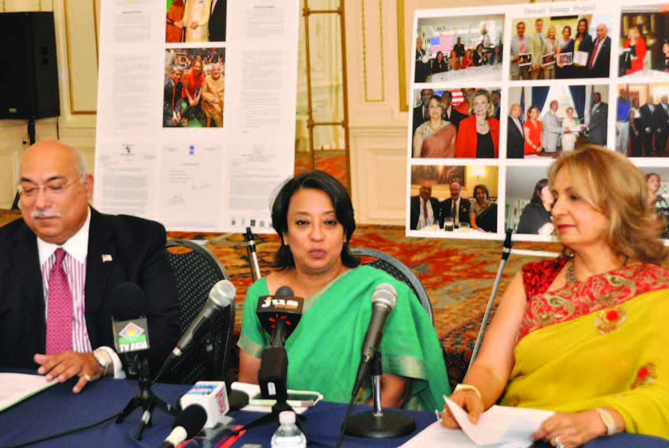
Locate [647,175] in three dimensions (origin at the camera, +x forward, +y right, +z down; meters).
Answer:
(3.19, 1.08, -0.17)

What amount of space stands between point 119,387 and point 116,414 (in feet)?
0.68

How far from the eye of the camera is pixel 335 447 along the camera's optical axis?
169 centimetres

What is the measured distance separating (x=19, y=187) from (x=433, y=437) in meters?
1.55

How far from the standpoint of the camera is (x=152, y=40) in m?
4.01

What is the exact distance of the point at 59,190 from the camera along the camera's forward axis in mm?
2659

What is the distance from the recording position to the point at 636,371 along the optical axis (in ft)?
6.95

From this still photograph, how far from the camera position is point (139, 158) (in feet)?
13.1

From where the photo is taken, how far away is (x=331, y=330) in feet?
7.74

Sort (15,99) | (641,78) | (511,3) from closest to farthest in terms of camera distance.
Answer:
(641,78) → (511,3) → (15,99)

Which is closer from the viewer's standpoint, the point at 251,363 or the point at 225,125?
the point at 251,363

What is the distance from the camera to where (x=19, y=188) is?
2705mm

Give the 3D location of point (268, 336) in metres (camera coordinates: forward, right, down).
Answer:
(2.28, -0.16, 0.28)

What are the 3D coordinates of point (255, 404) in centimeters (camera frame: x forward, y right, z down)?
(201, -17, 39)

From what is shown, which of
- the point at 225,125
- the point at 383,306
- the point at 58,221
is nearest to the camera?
the point at 383,306

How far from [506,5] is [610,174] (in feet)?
4.69

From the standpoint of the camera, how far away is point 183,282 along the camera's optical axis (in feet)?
9.88

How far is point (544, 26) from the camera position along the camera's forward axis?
3.38 m

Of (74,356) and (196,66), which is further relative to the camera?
(196,66)

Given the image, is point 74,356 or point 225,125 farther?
point 225,125

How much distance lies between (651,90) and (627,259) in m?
1.12

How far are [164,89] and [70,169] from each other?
136cm

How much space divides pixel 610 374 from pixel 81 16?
7.11 meters
